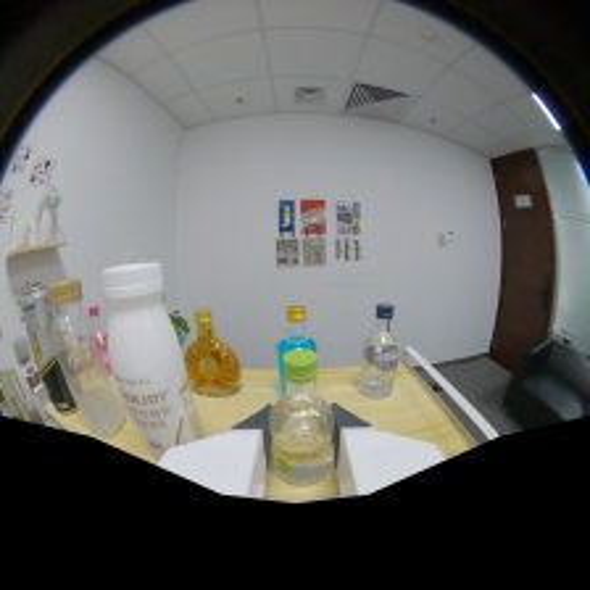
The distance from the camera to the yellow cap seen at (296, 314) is 8.3 in.
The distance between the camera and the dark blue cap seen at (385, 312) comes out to 8.2 in.
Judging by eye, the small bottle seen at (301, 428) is 4.4 in from the camera.
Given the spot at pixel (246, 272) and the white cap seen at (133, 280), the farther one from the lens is the spot at pixel (246, 272).
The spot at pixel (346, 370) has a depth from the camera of 11.2 in.
